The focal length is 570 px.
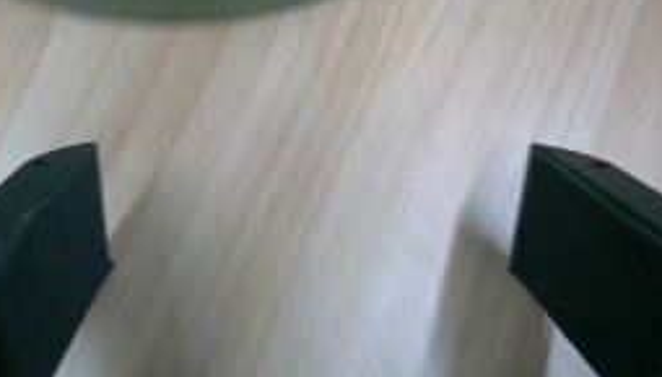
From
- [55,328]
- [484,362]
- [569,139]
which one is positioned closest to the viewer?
[55,328]

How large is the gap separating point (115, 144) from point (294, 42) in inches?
1.72

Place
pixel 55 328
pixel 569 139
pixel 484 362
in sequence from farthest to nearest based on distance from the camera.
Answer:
pixel 569 139 → pixel 484 362 → pixel 55 328

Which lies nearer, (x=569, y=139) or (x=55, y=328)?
(x=55, y=328)

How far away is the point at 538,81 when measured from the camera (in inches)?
4.90

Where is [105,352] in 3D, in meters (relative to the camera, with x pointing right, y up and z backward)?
(-0.038, -0.028, -0.092)

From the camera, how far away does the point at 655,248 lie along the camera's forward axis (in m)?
0.068

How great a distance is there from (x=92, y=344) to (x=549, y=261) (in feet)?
0.242

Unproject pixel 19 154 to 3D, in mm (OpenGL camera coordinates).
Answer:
(-61, 7, -103)

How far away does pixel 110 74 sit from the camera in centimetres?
11.3

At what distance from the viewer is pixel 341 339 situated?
0.098m

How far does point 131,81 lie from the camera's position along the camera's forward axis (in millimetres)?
112

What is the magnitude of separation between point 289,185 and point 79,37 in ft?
0.186

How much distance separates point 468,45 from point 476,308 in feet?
0.190

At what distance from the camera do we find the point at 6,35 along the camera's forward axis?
114mm

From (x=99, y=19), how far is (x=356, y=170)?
65mm

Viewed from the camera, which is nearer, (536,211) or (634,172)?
(536,211)

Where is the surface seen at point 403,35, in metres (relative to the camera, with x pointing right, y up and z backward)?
(0.016, 0.034, -0.126)

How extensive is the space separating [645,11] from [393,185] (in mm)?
76

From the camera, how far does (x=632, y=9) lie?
136mm

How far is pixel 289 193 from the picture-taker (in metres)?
0.107

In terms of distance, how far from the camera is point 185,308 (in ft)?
0.316
